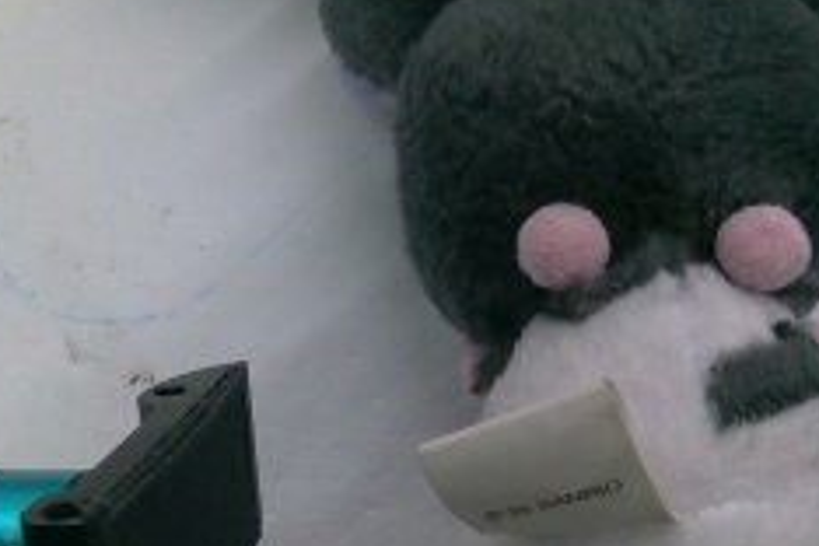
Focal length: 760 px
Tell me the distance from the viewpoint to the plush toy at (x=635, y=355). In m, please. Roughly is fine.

0.08 metres

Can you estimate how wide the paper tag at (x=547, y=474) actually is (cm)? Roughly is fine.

2 centimetres

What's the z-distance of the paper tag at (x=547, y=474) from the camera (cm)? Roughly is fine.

7 centimetres

